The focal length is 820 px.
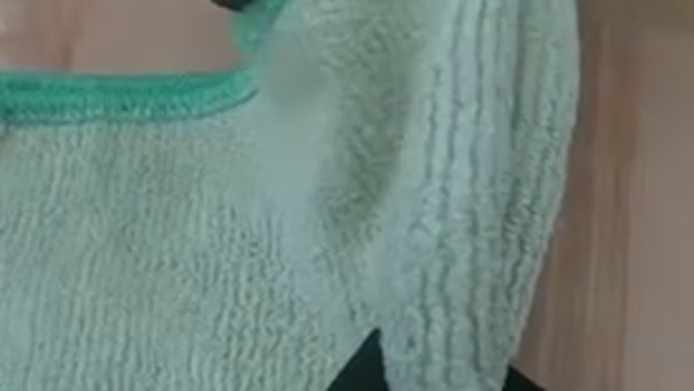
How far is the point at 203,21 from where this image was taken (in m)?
0.184

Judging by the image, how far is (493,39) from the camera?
10.1 centimetres

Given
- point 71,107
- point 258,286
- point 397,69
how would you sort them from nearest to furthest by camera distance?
1. point 397,69
2. point 258,286
3. point 71,107

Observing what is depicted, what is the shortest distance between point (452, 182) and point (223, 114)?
8.4cm

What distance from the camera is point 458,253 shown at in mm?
87

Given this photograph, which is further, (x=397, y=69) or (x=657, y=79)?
(x=657, y=79)

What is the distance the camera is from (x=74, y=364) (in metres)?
0.143

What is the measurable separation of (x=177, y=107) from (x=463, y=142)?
89mm

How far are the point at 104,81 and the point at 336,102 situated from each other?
0.062 metres

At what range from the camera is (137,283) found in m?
0.150

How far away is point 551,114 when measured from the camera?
104 mm

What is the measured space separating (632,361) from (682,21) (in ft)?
0.257

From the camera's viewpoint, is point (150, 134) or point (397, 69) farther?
point (150, 134)

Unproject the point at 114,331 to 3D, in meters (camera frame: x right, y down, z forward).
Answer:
(-0.042, 0.025, 0.145)

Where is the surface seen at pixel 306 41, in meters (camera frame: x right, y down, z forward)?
(-0.007, -0.025, 0.135)

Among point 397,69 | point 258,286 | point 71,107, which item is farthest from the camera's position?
point 71,107

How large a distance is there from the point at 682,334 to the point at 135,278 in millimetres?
100

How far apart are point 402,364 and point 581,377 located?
0.230 ft

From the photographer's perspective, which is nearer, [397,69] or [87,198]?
[397,69]

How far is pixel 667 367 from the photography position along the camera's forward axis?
0.470 feet

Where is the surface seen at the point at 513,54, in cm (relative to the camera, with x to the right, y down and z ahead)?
(2.1, -1.7, 10.2)

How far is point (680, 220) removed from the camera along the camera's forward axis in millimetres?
156

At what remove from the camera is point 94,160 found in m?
0.163
